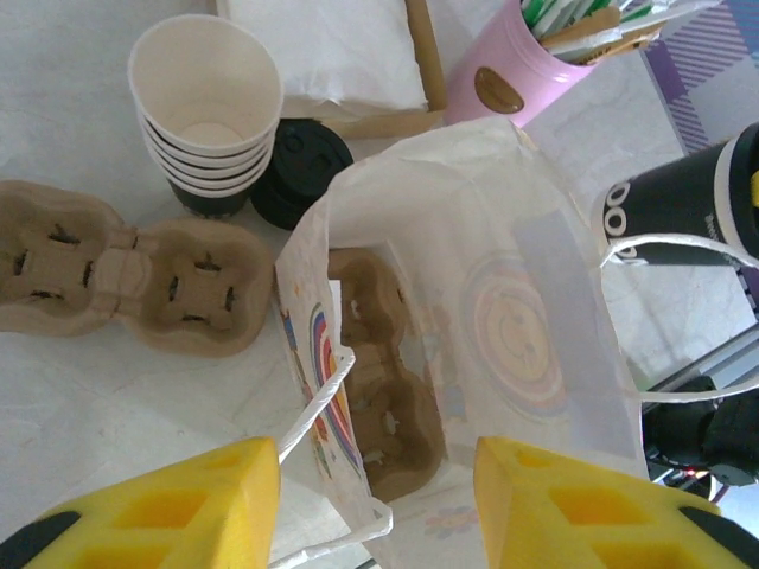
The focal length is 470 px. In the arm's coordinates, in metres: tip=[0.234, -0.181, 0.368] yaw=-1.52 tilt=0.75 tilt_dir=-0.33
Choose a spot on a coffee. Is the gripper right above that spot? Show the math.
Coffee: pixel (688, 196)
Where the gripper would land: (246, 411)
Error right in the image ≈ 0.235 m
Error up in the image ≈ 0.128 m
Image right, in the arm's axes = (cos(yaw), sin(yaw)) = (cos(-1.52), sin(-1.52)) = (0.051, -0.999)
Image up, in the arm's axes = (-sin(yaw), cos(yaw)) = (0.999, 0.051)
Move = error right × image right + error up × image up = 0.235 × (0.051, -0.999) + 0.128 × (0.999, 0.051) = (0.140, -0.228) m
New position = tip + move = (0.234, -0.181) + (0.140, -0.228) = (0.374, -0.409) m
Length of the move = √(0.140² + (-0.228)²) = 0.268 m
Lined up (within 0.02 m)? 0.268 ≥ 0.02, so no
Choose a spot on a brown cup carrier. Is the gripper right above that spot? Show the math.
Brown cup carrier: pixel (391, 391)
Where the gripper would land: (246, 411)
Error right in the image ≈ 0.125 m
Error up in the image ≈ 0.016 m
Image right, in the arm's axes = (cos(yaw), sin(yaw)) = (cos(-1.52), sin(-1.52)) = (0.051, -0.999)
Image up, in the arm's axes = (-sin(yaw), cos(yaw)) = (0.999, 0.051)
Move = error right × image right + error up × image up = 0.125 × (0.051, -0.999) + 0.016 × (0.999, 0.051) = (0.022, -0.124) m
New position = tip + move = (0.234, -0.181) + (0.022, -0.124) = (0.256, -0.305) m
Length of the move = √(0.022² + (-0.124)²) = 0.126 m
Lined up (within 0.02 m)? 0.126 ≥ 0.02, so no
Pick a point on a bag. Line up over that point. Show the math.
Bag: pixel (510, 308)
Where the gripper would land: (246, 411)
Error right in the image ≈ 0.148 m
Error up in the image ≈ 0.066 m
Image right, in the arm's axes = (cos(yaw), sin(yaw)) = (cos(-1.52), sin(-1.52)) = (0.051, -0.999)
Image up, in the arm's axes = (-sin(yaw), cos(yaw)) = (0.999, 0.051)
Move = error right × image right + error up × image up = 0.148 × (0.051, -0.999) + 0.066 × (0.999, 0.051) = (0.073, -0.144) m
New position = tip + move = (0.234, -0.181) + (0.073, -0.144) = (0.307, -0.325) m
Length of the move = √(0.073² + (-0.144)²) = 0.161 m
Lined up before the move (within 0.02 m)? 0.161 ≥ 0.02, so no
